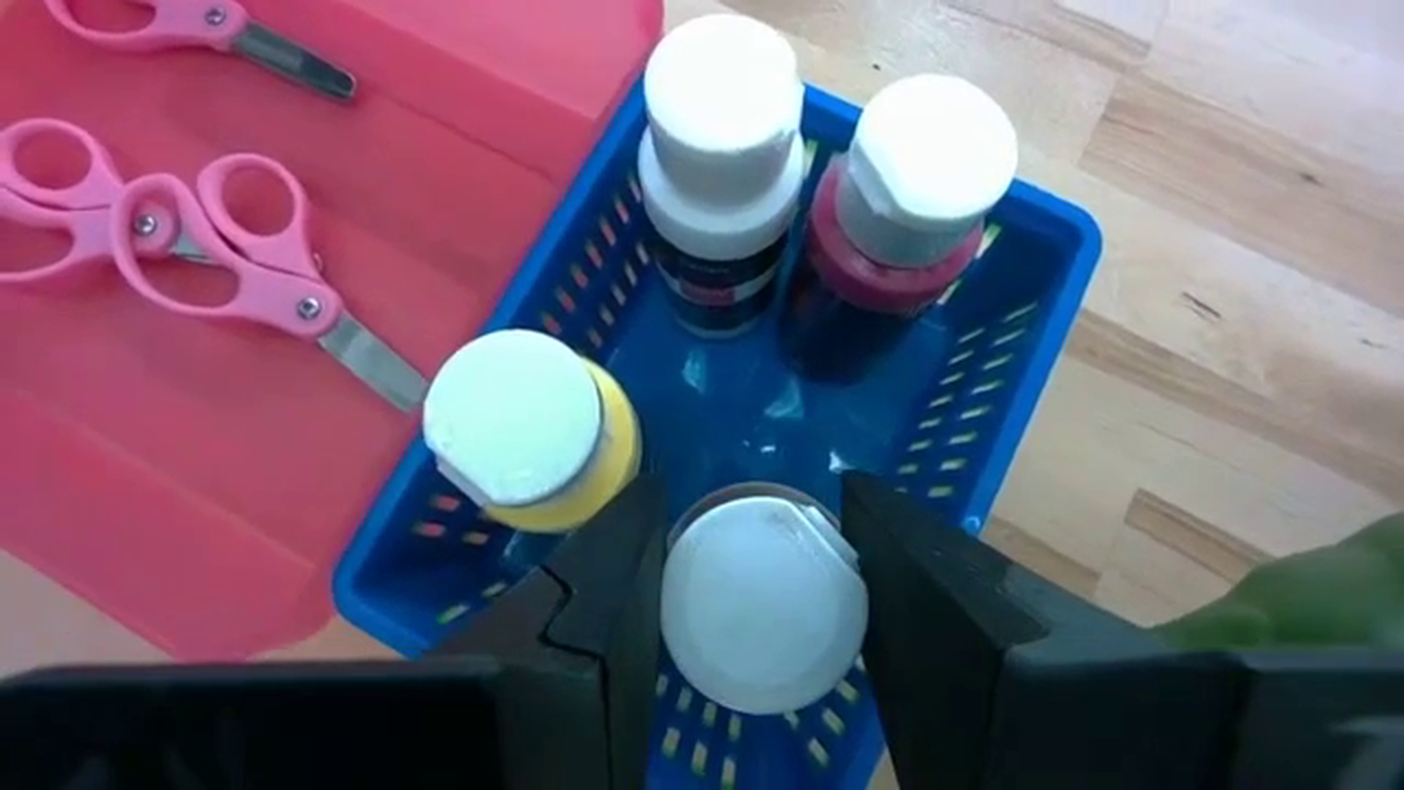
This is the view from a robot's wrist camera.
Which half of the frame is the better place to drop a tool that must not touch the part of the blue tray seen at (924, 424), right or left?
left

Which side of the white cap seen at (514, 413) needs a block so the white bottle seen at (725, 88) can't slide sideways into it, right or left, from the camera's view?
right

Is the list [the white bottle seen at (725, 88), the white cap seen at (514, 413)] already sorted by image x from smallest to largest, with x growing rightward?
no

